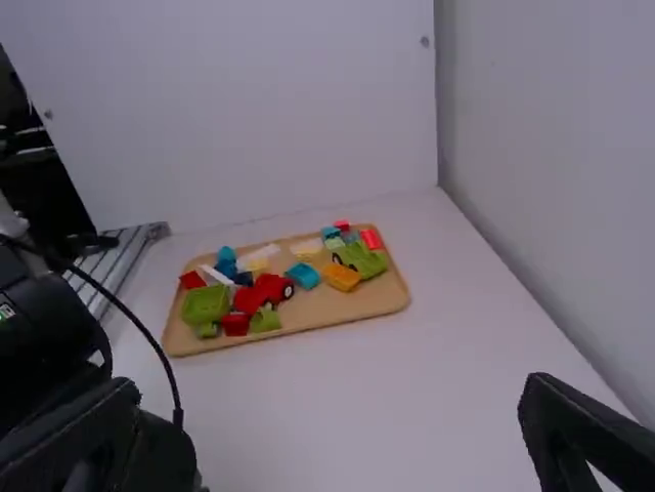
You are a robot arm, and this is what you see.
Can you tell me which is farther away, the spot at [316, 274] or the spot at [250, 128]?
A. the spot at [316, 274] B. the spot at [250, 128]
B. the spot at [250, 128]
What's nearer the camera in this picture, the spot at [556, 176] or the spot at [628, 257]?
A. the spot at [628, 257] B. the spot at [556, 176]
A. the spot at [628, 257]
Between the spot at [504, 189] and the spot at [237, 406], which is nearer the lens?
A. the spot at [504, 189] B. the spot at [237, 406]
B. the spot at [237, 406]
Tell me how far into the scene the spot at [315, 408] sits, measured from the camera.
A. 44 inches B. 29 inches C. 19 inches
C. 19 inches
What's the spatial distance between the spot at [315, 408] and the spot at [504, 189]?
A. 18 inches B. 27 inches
A. 18 inches
